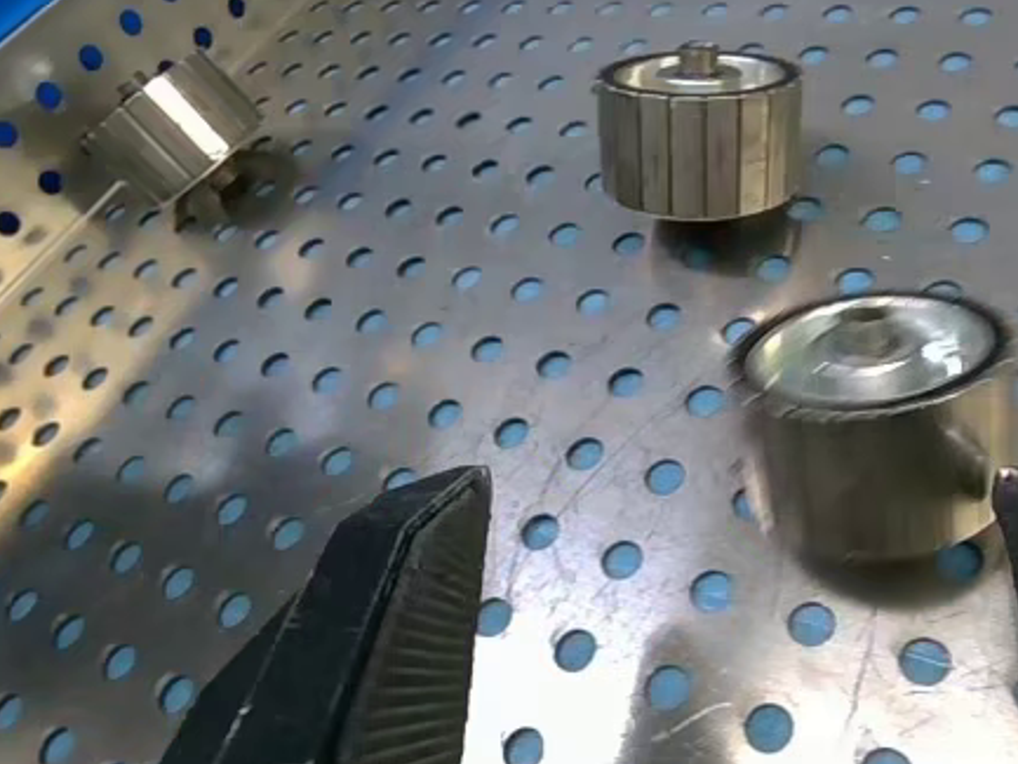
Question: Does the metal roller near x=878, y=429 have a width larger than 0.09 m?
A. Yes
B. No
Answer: B

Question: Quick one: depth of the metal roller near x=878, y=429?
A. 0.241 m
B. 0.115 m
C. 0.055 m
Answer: B

